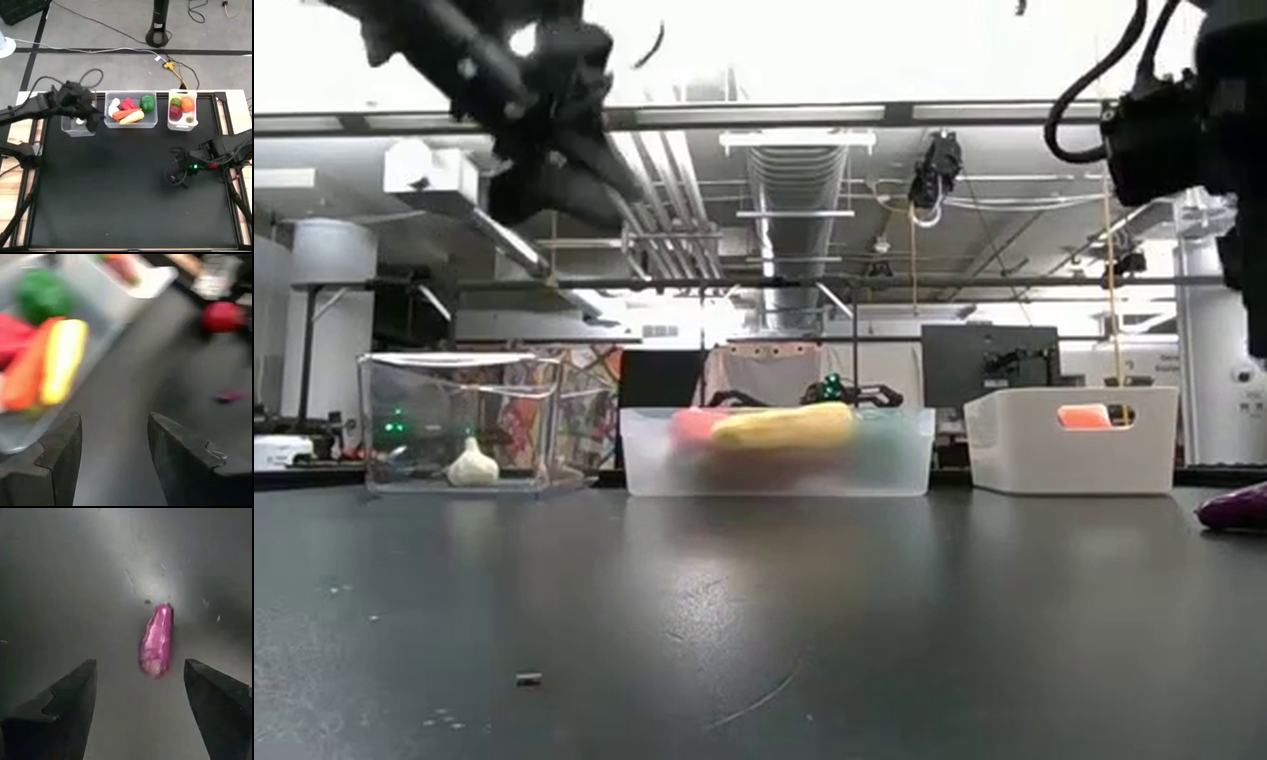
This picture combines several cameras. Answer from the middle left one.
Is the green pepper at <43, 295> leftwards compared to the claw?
yep
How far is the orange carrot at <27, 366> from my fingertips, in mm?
190 mm
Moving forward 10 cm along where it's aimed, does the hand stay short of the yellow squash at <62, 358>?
yep
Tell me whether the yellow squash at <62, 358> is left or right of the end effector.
left
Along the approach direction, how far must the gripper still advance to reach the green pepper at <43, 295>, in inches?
9.8 in
